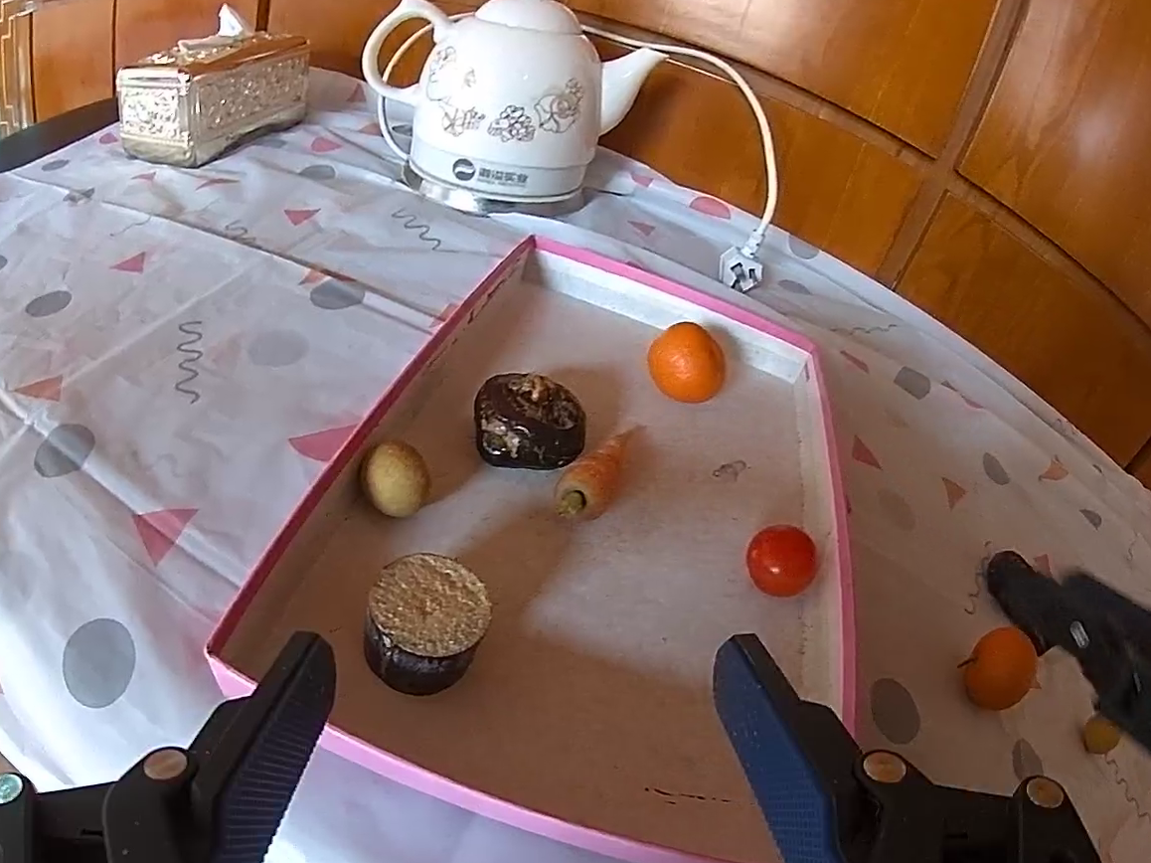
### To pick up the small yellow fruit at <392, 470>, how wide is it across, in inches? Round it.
Just about 1 inch.

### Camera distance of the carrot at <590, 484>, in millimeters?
It's 221 millimeters away.

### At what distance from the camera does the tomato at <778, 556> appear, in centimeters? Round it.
Its depth is about 22 centimeters.

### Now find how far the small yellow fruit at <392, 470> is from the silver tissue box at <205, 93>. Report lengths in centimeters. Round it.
My estimate is 43 centimeters.

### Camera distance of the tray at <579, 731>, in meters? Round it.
Approximately 0.18 meters.

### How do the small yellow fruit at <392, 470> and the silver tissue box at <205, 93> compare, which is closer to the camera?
The small yellow fruit, by the look of it.

